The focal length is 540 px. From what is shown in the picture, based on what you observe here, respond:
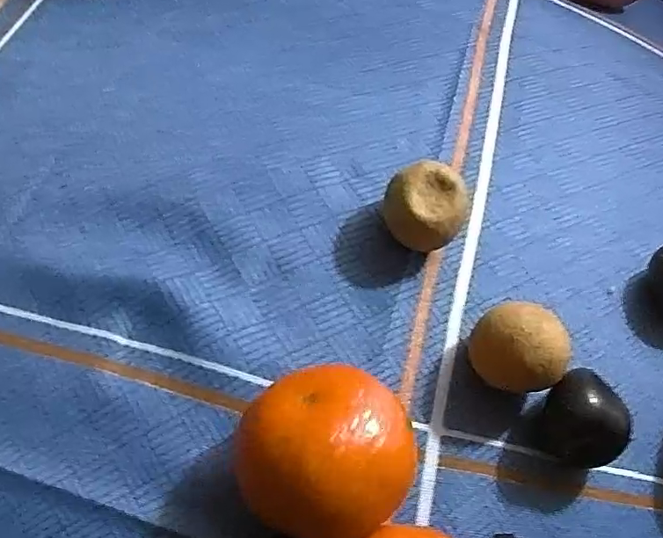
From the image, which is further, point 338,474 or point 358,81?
point 358,81

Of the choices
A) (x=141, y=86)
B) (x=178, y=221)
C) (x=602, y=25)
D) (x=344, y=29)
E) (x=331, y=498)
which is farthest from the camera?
(x=602, y=25)

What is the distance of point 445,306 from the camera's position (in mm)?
152

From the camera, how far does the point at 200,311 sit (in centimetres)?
14.2

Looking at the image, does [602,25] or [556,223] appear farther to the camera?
[602,25]

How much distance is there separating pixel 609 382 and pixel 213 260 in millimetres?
124

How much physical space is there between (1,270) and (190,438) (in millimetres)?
79

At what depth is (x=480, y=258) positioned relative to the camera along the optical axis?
16.2 centimetres

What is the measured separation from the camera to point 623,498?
0.434 feet

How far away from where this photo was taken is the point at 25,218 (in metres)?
0.15

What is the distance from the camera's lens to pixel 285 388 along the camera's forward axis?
0.11 m

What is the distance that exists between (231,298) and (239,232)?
21 millimetres

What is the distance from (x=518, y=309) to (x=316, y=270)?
56 millimetres

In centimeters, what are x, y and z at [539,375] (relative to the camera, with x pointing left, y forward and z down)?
(-5.3, 12.8, 2.6)

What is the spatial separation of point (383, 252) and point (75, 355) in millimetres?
91

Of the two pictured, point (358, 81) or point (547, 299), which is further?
point (358, 81)

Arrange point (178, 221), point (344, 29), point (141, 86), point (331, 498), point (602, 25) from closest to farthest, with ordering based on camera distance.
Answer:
1. point (331, 498)
2. point (178, 221)
3. point (141, 86)
4. point (344, 29)
5. point (602, 25)

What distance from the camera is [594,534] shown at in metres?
0.13

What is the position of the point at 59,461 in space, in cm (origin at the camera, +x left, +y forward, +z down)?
(7.1, 11.9, 4.5)

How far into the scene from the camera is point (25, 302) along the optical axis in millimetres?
138

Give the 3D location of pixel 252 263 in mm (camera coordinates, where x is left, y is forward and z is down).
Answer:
(22, 151, -2)

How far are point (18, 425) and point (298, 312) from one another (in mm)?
83

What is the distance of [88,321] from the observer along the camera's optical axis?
137 mm
